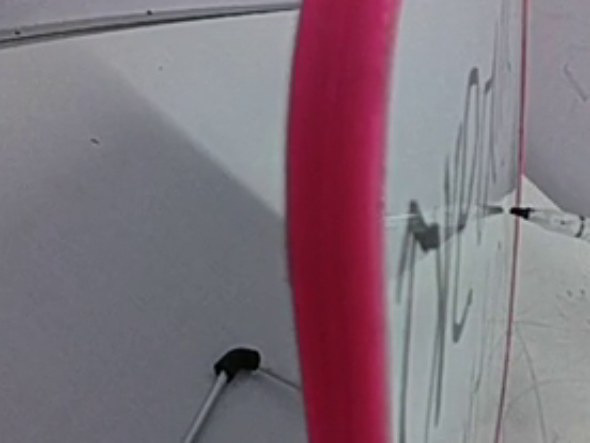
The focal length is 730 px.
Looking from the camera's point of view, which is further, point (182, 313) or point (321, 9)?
point (182, 313)

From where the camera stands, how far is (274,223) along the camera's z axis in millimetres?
465

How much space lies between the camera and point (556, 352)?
0.536 m

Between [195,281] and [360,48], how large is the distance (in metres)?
0.353

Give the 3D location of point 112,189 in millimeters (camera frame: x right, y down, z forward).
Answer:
(-105, -19, 409)

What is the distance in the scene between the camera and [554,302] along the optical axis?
592 millimetres

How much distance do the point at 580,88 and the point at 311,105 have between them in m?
0.773

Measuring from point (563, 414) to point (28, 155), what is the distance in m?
0.390

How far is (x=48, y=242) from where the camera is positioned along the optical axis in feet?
1.166

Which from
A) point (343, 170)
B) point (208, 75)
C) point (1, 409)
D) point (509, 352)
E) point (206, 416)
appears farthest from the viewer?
point (208, 75)

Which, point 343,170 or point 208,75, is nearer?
point 343,170

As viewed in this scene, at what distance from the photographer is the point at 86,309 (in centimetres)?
33.9

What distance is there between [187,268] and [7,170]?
0.113 m

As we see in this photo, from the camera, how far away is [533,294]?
583 millimetres

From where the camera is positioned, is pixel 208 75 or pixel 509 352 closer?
pixel 509 352

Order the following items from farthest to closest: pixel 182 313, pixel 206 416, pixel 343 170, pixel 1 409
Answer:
pixel 182 313 → pixel 206 416 → pixel 1 409 → pixel 343 170

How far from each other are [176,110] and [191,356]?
210mm

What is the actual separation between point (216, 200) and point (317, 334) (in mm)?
408

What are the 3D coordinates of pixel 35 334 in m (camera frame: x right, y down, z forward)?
(-0.117, 0.049, 0.311)

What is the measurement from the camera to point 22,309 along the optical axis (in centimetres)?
31.8

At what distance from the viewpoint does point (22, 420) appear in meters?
0.278

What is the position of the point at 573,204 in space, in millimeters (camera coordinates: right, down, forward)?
(313, -22, 778)

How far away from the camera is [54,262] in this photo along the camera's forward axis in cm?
34.9
